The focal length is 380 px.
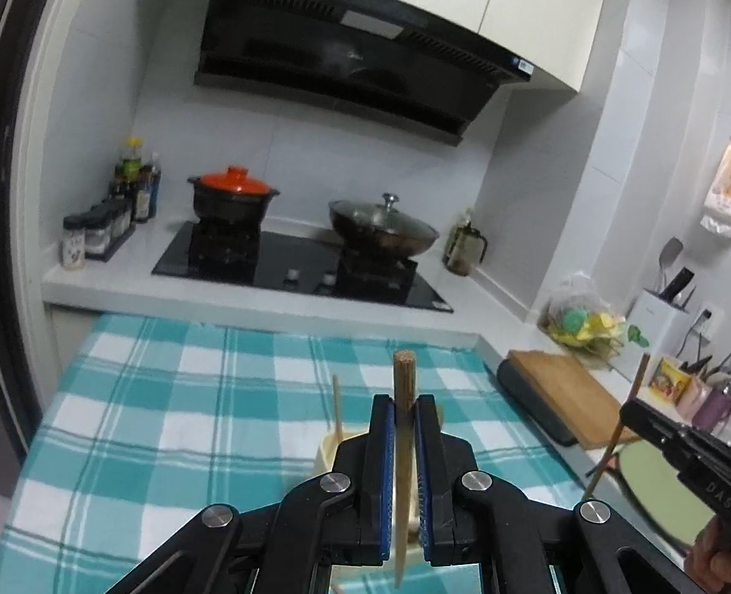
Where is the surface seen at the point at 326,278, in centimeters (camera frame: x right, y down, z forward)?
(-9.4, -4.5, 91.4)

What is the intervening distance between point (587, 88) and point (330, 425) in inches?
44.07

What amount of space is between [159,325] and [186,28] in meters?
0.93

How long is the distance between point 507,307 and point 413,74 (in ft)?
2.52

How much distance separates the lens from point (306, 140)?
116.2cm

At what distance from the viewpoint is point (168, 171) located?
1.08m

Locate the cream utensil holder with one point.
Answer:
(327, 449)

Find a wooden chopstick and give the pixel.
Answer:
(403, 389)

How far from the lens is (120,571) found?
25.7 cm

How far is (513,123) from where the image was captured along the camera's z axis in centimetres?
121.0

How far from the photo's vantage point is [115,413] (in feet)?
1.50

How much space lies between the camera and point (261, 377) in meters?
0.64

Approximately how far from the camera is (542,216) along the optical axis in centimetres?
104.1

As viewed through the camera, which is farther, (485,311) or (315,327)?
(485,311)

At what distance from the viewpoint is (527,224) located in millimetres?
1104

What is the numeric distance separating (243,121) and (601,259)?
47.25 inches

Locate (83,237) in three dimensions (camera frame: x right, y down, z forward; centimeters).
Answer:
(-60.3, -13.0, 64.6)

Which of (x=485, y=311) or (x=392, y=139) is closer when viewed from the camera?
(x=485, y=311)

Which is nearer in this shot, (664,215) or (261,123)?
(664,215)
